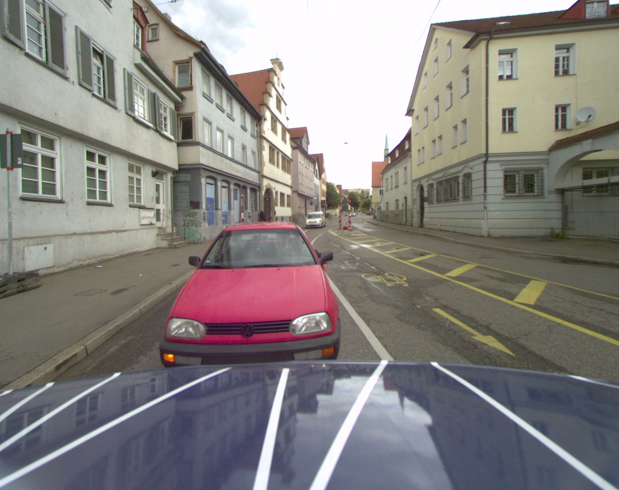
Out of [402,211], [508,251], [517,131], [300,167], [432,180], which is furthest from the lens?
[300,167]

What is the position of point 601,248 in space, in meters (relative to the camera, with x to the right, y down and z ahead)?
(11.33, 0.06, 12.13)

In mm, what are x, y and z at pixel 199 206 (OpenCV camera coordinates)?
(-5530, -1929, 13614)

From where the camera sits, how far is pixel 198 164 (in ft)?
43.9

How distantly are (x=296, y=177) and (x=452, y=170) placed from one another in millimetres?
20983

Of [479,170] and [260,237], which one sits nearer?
[260,237]

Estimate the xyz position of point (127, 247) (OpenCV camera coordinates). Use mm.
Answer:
(-6346, 89, 9442)

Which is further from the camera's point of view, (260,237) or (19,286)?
(19,286)

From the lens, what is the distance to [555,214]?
51.9 ft

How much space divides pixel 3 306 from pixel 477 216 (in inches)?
763

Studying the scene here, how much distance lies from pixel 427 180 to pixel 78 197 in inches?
930

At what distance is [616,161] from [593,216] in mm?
3037

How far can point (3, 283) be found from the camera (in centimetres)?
492

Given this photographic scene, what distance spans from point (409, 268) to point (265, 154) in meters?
18.6

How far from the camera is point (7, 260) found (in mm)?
5301

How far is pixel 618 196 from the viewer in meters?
13.0

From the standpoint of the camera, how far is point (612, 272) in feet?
27.8

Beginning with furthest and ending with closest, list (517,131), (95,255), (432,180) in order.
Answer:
(432,180)
(517,131)
(95,255)

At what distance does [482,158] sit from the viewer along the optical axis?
16031 mm

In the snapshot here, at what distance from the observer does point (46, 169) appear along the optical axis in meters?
6.46

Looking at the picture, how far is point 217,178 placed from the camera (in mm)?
15392

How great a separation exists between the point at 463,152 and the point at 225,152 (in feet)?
47.9
